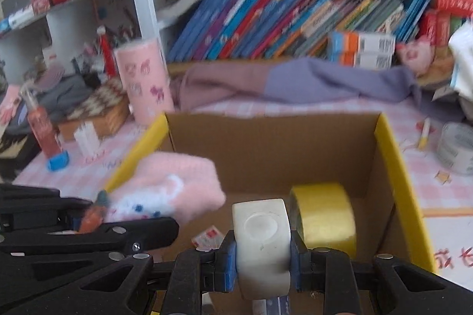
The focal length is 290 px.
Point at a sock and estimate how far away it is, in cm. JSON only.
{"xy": [178, 182], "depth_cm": 17.0}
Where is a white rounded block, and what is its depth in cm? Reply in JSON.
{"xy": [262, 243], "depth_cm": 12.4}
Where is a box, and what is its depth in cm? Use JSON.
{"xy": [404, 190], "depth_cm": 19.0}
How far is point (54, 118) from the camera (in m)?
0.55
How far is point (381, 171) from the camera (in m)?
0.26
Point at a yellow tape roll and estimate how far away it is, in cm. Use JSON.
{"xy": [324, 213], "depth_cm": 22.0}
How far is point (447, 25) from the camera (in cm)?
53.8
